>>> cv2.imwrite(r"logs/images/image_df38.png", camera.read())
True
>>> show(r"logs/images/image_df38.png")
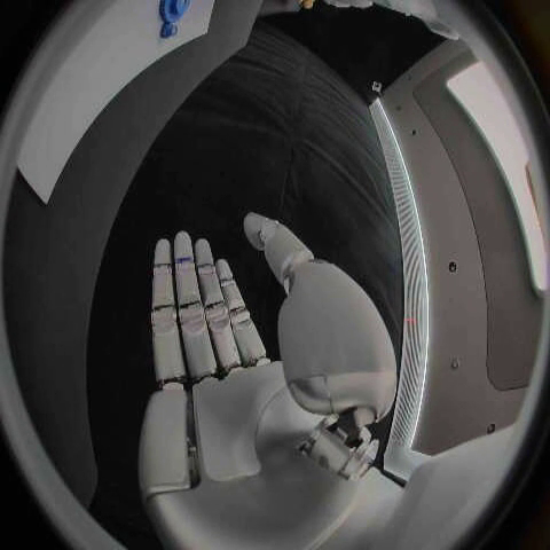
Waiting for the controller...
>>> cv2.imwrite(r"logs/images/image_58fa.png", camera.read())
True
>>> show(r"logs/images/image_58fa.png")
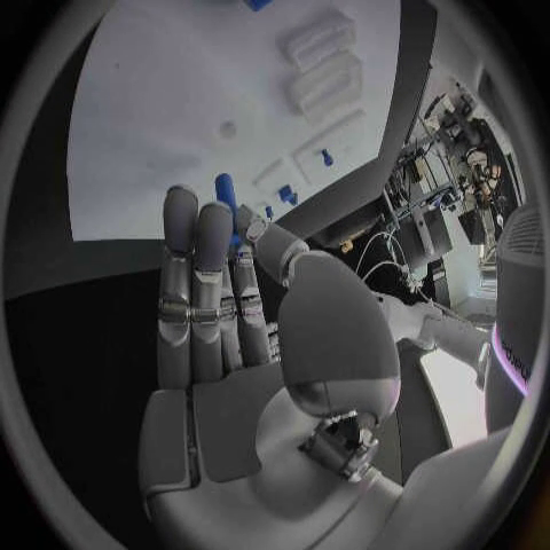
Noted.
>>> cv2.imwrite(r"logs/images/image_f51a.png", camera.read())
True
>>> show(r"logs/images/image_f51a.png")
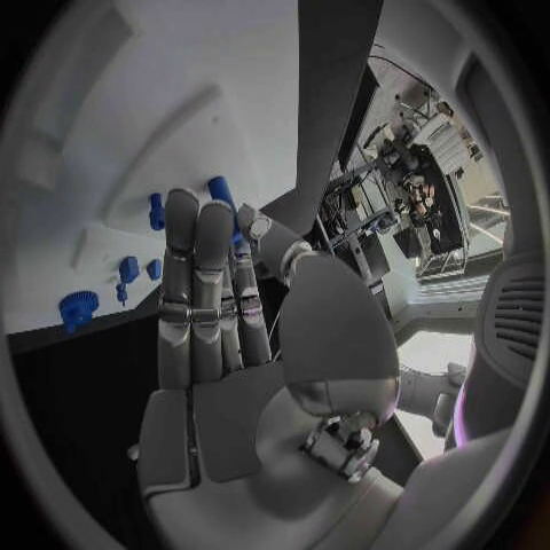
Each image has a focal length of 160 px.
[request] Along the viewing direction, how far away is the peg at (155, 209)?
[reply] 8.6 cm
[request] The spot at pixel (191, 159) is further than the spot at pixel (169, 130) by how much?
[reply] 2.7 cm
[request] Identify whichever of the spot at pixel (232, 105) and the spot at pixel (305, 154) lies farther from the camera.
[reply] The spot at pixel (305, 154)
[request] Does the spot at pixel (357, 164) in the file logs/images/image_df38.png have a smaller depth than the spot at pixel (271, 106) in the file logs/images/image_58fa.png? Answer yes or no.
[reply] No
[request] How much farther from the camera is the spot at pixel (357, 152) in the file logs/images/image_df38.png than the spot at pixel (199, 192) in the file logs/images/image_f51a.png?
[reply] 104.2 cm
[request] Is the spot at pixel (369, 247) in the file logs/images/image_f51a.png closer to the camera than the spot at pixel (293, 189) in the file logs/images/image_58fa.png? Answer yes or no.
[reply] No
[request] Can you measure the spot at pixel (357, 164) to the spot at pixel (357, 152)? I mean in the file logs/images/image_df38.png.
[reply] 19.1 cm
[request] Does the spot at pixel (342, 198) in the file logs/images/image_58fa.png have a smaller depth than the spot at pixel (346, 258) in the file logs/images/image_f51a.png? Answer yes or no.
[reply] Yes
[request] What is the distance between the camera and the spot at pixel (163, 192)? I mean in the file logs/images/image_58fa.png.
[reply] 14.3 cm
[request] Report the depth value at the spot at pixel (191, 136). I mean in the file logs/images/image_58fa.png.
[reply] 10.5 cm
